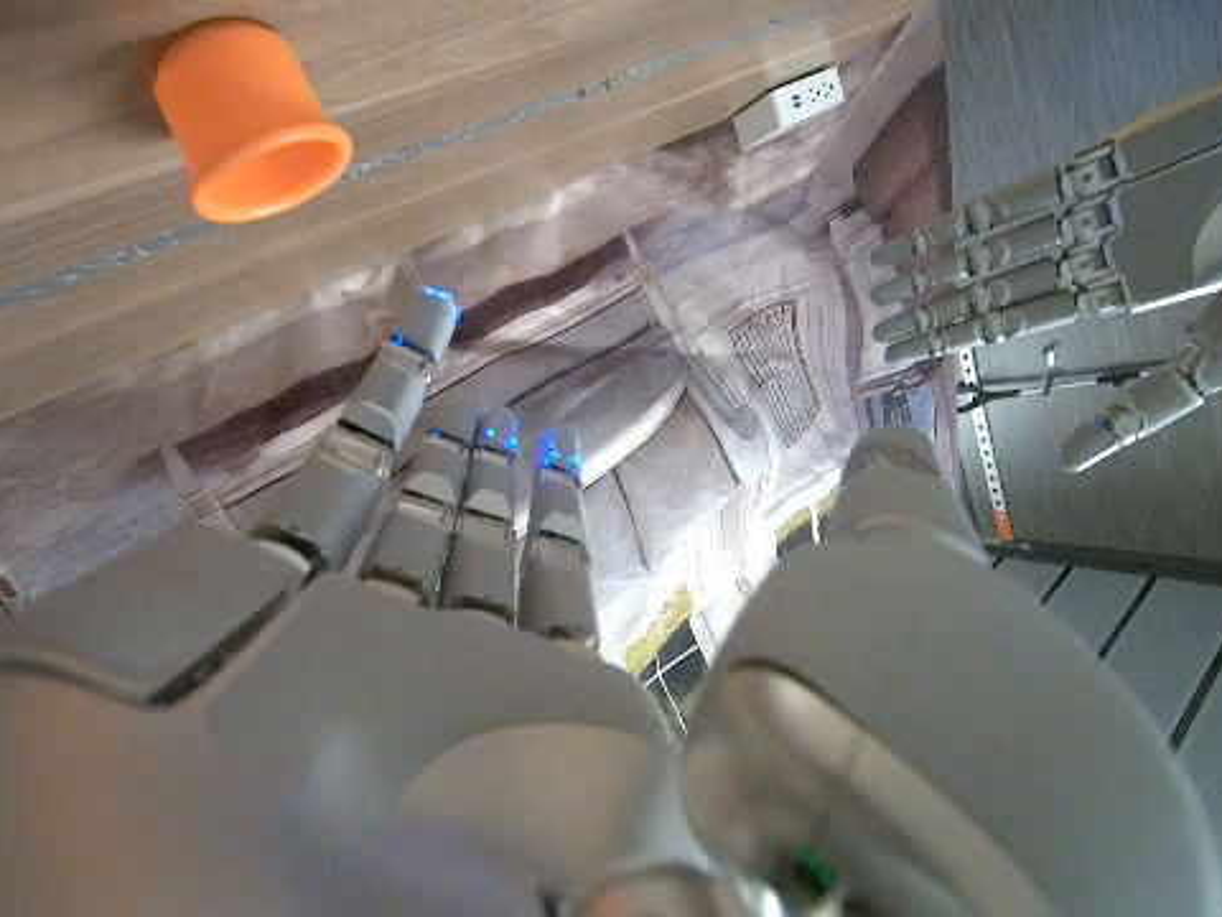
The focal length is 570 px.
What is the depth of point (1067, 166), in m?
0.313
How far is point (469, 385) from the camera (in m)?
0.628
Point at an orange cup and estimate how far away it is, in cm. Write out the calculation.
Pixel: (232, 80)
Opposite edges: (176, 140), (313, 93)
Apparent size = sqrt((313 - 176)^2 + (140 - 93)^2) = 145 px
Physical size ≈ 4.7 cm
Depth = focal length * physical size / apparent size = 570 * 4.7 / 145 = 18.5 cm
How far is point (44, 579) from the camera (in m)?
0.520
